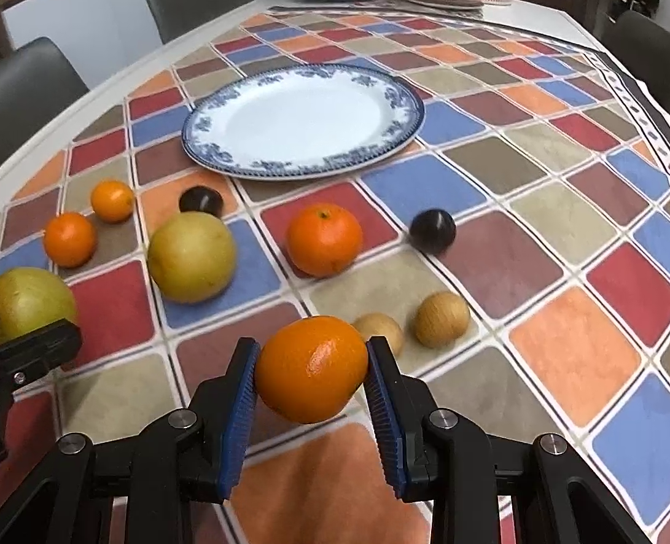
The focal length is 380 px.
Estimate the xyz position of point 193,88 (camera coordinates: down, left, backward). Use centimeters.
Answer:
(-22.5, 17.3, -40.2)

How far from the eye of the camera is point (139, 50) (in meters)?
0.997

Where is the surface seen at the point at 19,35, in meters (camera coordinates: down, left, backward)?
(-0.598, 0.808, -0.567)

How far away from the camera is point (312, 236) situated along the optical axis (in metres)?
0.192

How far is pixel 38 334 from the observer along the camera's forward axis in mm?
115

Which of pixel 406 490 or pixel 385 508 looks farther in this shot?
pixel 385 508

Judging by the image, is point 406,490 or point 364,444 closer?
point 406,490

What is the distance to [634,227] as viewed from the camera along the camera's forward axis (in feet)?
0.742

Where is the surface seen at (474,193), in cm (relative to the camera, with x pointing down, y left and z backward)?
(-5.4, -9.9, -25.1)

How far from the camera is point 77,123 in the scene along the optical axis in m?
0.385

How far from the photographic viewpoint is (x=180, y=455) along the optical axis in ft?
0.217

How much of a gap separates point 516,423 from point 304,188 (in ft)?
0.655

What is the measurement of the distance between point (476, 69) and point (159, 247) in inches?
16.77

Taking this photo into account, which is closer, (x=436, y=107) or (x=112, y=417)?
(x=112, y=417)

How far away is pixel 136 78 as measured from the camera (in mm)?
455

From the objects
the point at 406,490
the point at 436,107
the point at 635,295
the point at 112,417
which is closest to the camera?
the point at 406,490

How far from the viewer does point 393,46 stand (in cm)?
45.9

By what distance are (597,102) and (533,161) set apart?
229 millimetres

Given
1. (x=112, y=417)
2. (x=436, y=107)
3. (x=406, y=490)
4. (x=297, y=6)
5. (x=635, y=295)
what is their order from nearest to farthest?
(x=406, y=490), (x=112, y=417), (x=635, y=295), (x=436, y=107), (x=297, y=6)

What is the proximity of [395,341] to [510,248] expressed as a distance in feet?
0.363

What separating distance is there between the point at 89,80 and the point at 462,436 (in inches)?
49.28

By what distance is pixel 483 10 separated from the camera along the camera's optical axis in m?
0.668

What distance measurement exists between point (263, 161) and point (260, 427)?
191mm
